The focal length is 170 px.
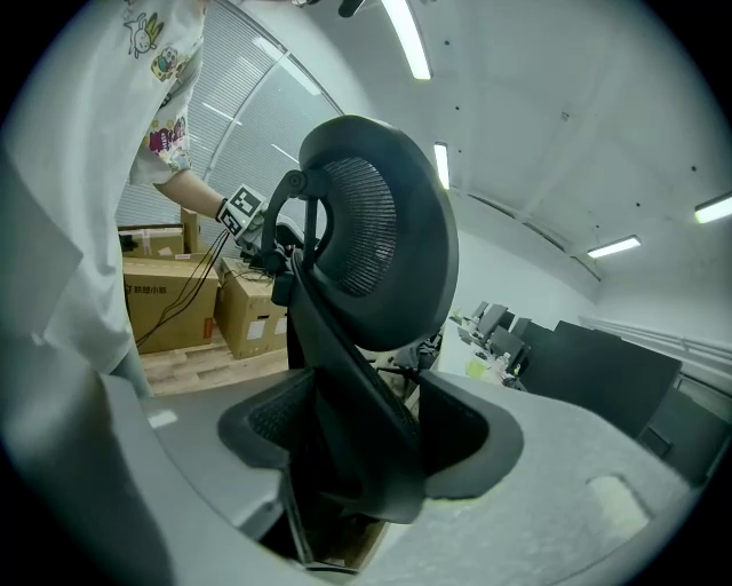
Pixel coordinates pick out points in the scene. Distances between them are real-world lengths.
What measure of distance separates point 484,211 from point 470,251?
101.8 centimetres

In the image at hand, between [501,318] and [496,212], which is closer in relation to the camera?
[501,318]

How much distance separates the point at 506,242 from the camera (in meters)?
3.023

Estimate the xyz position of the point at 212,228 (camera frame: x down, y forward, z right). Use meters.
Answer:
(-0.482, 1.101, -1.271)

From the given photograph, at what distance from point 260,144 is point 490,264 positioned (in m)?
4.114

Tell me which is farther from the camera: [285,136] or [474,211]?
[474,211]

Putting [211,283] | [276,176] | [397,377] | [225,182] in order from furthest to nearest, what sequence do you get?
[397,377], [276,176], [225,182], [211,283]

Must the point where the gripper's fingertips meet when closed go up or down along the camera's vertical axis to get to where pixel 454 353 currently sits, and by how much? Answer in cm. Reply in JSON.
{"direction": "down", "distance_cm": 36.3}

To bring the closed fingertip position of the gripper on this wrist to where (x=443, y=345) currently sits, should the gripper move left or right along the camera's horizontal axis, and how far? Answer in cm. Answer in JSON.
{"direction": "right", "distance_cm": 51.2}

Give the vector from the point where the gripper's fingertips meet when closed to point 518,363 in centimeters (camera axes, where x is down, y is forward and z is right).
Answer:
(49.5, 83.1, 109.5)

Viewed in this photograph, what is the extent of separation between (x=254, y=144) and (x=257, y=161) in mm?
151

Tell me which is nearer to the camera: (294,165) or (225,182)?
(225,182)

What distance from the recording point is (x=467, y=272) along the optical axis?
3.329 meters

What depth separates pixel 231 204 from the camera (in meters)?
0.266

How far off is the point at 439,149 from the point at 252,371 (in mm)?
3082

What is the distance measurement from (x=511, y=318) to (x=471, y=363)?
1.648 metres

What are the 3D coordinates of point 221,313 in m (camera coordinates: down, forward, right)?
(0.207, 1.119, -1.144)

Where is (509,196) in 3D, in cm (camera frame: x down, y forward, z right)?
(-180.4, 261.9, 284.7)

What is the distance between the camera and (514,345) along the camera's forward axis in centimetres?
108.1

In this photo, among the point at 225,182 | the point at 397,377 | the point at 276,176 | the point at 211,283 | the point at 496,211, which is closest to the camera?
the point at 211,283

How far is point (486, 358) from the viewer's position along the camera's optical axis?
1.066 metres

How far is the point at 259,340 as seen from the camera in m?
1.112

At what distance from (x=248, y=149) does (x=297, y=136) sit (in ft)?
1.608

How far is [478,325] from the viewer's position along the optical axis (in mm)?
1666

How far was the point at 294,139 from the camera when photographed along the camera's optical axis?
4.102ft

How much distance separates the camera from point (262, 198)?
315 millimetres

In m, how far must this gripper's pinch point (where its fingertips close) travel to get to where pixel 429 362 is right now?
1.546
